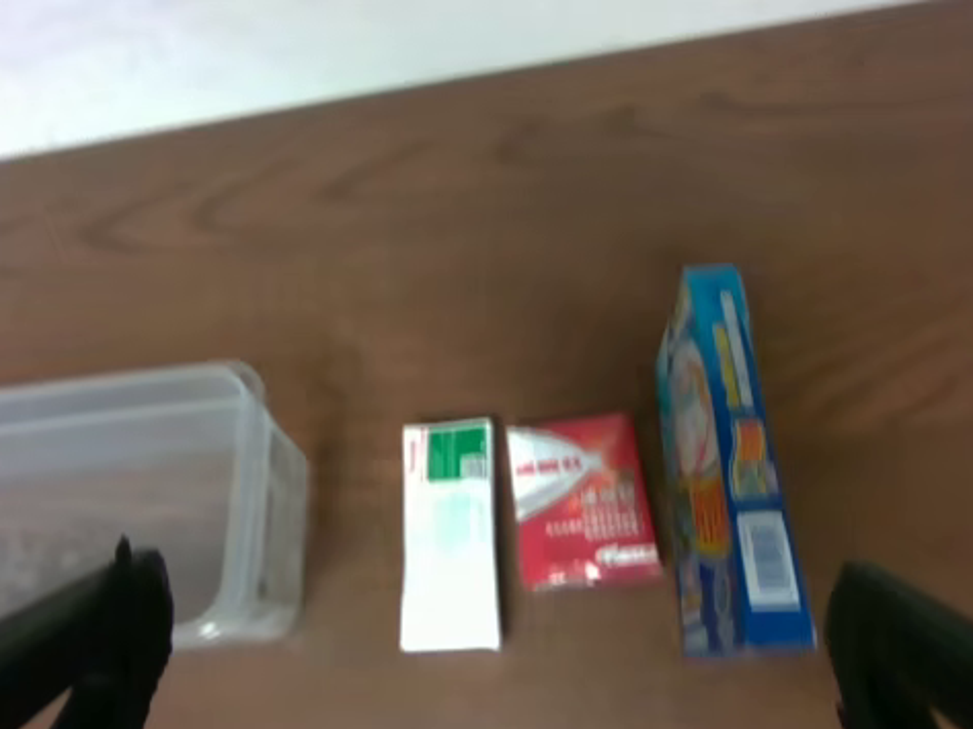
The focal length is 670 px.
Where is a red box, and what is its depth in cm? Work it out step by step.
Location: (588, 545)
Opposite edges: (574, 419), (592, 584)
Apparent span = sqrt((592 - 574)**2 + (584 - 419)**2) = 166 px
Actual span ~ 8.7 cm
Distance from the camera = focal length * actual span / apparent span = 670 * 8.7 / 166 = 35.1 cm
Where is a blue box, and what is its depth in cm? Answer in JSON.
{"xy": [742, 592], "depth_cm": 25.1}
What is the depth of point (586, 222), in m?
0.466
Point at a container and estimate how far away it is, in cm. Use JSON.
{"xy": [3, 479], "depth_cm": 42.3}
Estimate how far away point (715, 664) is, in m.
0.331
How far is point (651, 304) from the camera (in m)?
0.429
